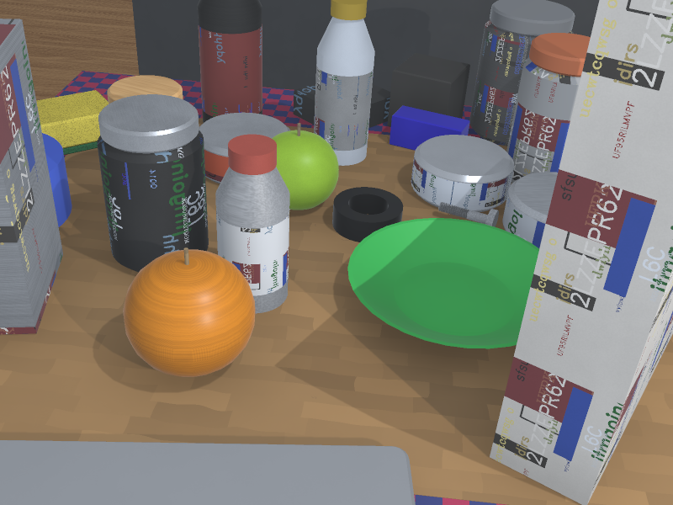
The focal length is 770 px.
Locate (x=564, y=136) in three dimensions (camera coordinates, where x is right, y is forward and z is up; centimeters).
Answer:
(18.8, 63.5, 9.5)

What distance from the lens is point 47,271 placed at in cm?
51.7

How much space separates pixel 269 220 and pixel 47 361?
16.0 centimetres

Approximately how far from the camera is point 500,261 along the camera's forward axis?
1.864 ft

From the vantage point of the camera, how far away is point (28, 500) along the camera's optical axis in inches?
14.63

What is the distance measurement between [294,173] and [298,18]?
49.0 cm

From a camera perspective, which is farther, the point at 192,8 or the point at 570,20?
the point at 192,8

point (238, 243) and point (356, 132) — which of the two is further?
point (356, 132)

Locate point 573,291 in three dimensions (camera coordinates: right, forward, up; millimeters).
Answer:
(107, 347, -18)

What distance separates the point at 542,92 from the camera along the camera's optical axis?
0.624 m

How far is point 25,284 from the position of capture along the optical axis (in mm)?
467

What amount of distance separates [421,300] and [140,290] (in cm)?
19.7

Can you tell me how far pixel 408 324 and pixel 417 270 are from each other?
0.236 ft

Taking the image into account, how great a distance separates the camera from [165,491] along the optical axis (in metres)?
0.380

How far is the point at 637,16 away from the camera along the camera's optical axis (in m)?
0.280

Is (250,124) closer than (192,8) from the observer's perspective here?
Yes

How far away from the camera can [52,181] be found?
0.573 metres
